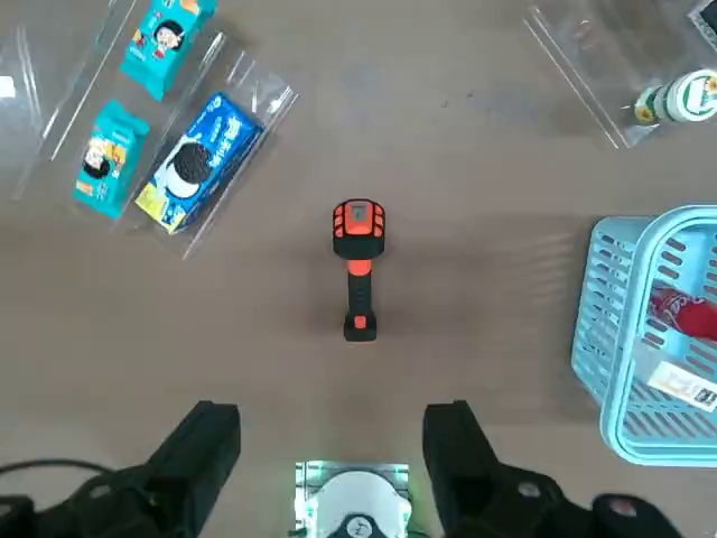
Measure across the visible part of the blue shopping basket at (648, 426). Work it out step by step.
Actual size ≈ 31.1 cm
Edge pixels: (644, 218), (644, 464)
Size in pixels = 464 - 218 = 246 px
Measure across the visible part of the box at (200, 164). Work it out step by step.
Actual size ≈ 17.7 cm
Edge pixels: (157, 221), (241, 111)
Size in pixels = sqrt((241 - 157)^2 + (221 - 111)^2) = 138 px
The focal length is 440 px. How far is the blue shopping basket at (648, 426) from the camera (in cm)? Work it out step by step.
Distance from the camera = focal length * actual size / size in pixels = 440 * 31.1 / 246 = 55.6 cm
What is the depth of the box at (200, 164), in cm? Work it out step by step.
Distance from the camera = focal length * actual size / size in pixels = 440 * 17.7 / 138 = 56.4 cm
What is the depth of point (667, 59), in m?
0.580
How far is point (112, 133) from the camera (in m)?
0.485
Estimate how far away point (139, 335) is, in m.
0.691
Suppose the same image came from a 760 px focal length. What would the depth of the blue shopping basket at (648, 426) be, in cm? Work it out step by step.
Distance from the camera = focal length * actual size / size in pixels = 760 * 31.1 / 246 = 96.1 cm
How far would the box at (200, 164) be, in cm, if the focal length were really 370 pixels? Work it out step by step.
Distance from the camera = focal length * actual size / size in pixels = 370 * 17.7 / 138 = 47.5 cm
